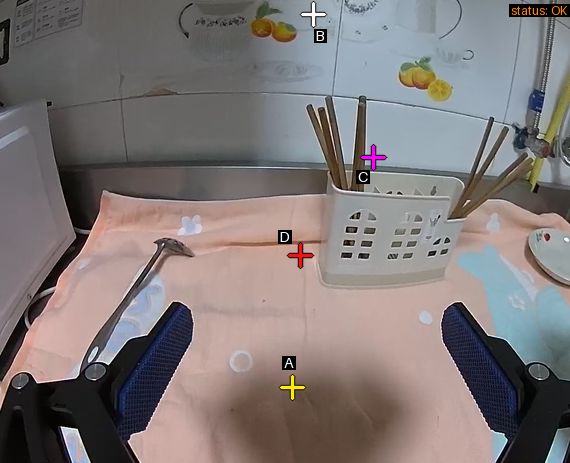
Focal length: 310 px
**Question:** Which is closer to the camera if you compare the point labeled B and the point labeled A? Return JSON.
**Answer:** {"value": "point labeled A"}

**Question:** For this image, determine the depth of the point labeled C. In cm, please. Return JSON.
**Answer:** {"value_cm": 48.1}

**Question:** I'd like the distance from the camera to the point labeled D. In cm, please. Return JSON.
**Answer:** {"value_cm": 46.5}

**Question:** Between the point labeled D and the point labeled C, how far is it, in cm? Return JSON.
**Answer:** {"value_cm": 19.7}

